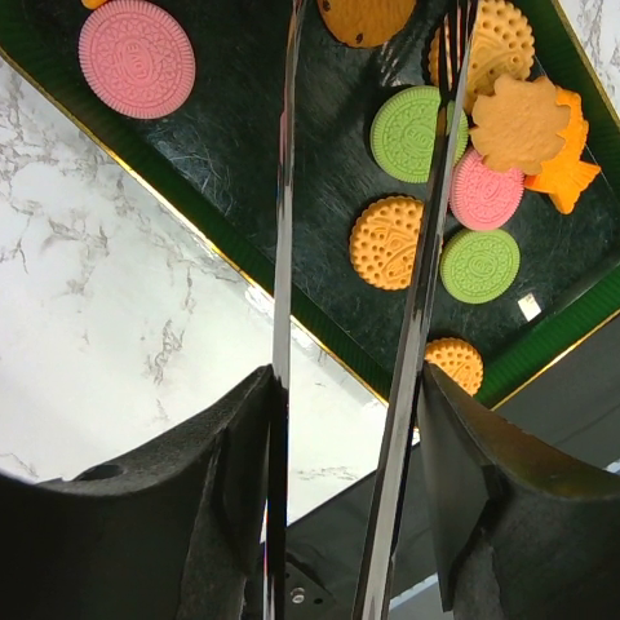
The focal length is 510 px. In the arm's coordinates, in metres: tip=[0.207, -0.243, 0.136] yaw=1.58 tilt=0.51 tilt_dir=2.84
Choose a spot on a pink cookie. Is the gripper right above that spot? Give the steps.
Pink cookie: at (134, 51)
Spot straight below the gripper: (308, 255)
Gap right in the picture ~ -0.068 m
Gap up in the picture ~ 0.095 m
Picture right, in the arm's axes = (cos(yaw), sin(yaw)) = (cos(1.58), sin(1.58)) = (-0.009, 1.000)
Picture up, in the arm's axes = (-sin(yaw), cos(yaw)) = (-1.000, -0.009)
Move = gap right * picture right + gap up * picture up = -0.068 * (-0.009, 1.000) + 0.095 * (-1.000, -0.009) = (-0.094, -0.069) m
Target = tip + move = (0.207, -0.243) + (-0.094, -0.069) = (0.113, -0.312) m
Length of the move = sqrt((-0.094)**2 + (-0.069)**2) = 0.117 m
Lined up (within 0.02 m)? 0.117 >= 0.02, so no
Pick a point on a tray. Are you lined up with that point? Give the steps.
Tray: at (207, 158)
Spot straight below the gripper: (308, 255)
Gap right in the picture ~ -0.046 m
Gap up in the picture ~ 0.050 m
Picture right, in the arm's axes = (cos(yaw), sin(yaw)) = (cos(1.58), sin(1.58)) = (-0.009, 1.000)
Picture up, in the arm's axes = (-sin(yaw), cos(yaw)) = (-1.000, -0.009)
Move = gap right * picture right + gap up * picture up = -0.046 * (-0.009, 1.000) + 0.050 * (-1.000, -0.009) = (-0.050, -0.046) m
Target = tip + move = (0.207, -0.243) + (-0.050, -0.046) = (0.157, -0.289) m
Length of the move = sqrt((-0.050)**2 + (-0.046)**2) = 0.068 m
Lined up (within 0.02 m)? 0.068 >= 0.02, so no
